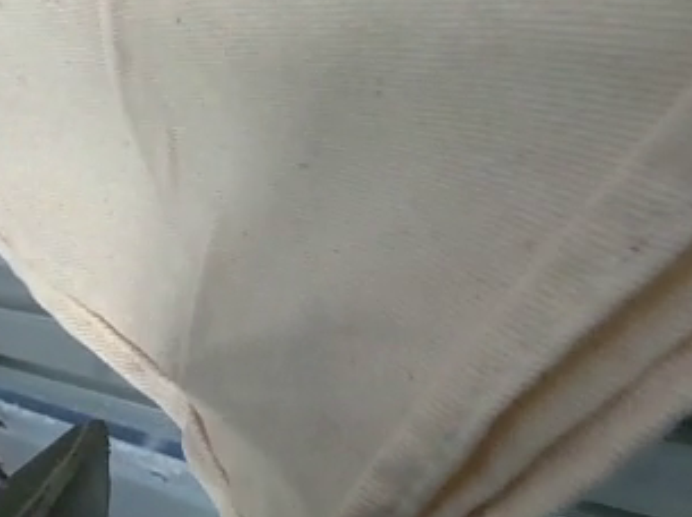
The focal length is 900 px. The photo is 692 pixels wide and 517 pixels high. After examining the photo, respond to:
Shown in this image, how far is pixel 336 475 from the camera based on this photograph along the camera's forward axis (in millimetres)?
127

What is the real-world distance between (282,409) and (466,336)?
43 mm

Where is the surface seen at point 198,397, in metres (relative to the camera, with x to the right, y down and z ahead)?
(-0.025, 0.024, 0.151)

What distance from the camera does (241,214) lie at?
11.3cm

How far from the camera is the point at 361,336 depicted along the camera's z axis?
0.111 m

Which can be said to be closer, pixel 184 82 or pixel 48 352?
pixel 184 82

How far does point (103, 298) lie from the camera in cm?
15.2

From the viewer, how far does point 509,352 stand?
0.303 ft

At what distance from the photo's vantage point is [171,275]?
5.27 inches

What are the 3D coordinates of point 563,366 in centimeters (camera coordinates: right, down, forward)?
(2.1, 1.1, 8.8)

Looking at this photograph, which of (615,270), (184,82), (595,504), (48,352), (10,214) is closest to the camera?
(615,270)

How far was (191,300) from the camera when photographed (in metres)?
0.135

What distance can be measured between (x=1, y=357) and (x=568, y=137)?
208 mm

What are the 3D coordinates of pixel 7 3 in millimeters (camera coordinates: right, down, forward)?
(-41, -31, 107)

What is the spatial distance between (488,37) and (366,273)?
36 millimetres

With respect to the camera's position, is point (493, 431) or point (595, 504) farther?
point (595, 504)

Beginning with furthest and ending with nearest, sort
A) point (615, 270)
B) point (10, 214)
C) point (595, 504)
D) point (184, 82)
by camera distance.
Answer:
1. point (10, 214)
2. point (595, 504)
3. point (184, 82)
4. point (615, 270)

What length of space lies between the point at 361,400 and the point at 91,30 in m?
0.057

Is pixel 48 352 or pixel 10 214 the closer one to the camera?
pixel 10 214

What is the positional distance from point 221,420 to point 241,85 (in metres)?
0.071

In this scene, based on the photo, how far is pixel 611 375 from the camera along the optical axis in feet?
0.278

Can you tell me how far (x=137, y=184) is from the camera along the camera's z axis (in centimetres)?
12.3

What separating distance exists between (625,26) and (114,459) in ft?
0.652
